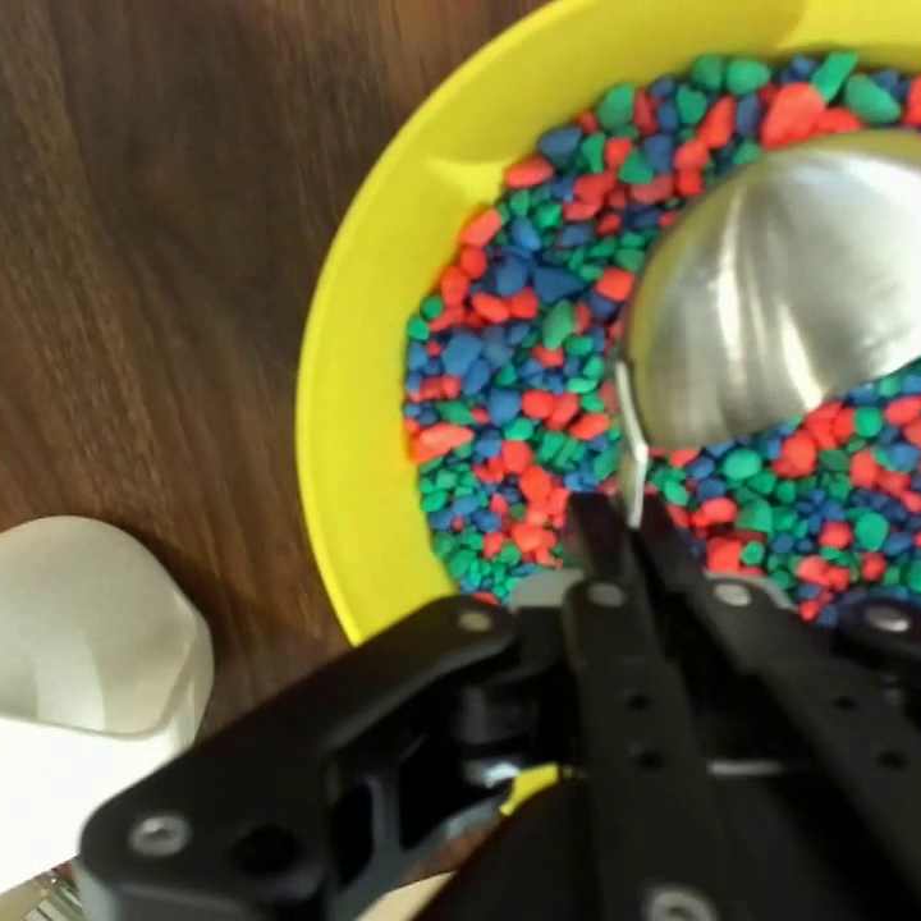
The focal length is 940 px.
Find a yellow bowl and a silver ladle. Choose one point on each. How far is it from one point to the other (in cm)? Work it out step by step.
Yellow bowl: at (358, 422), depth: about 20.3 cm
Silver ladle: at (829, 275), depth: about 12.8 cm
Gap in the image plane: about 7.3 cm
Depth gap = 20.3 - 12.8 = 7.5 cm
Total distance = sqrt(gap in the image plane^2 + depth gap^2) = sqrt(7.3^2 + 7.5^2) = 10.5 cm
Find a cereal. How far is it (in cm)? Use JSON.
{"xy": [902, 472], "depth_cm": 18.9}
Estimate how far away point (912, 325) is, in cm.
12.7
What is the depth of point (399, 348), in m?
0.207
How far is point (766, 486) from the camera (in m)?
0.203
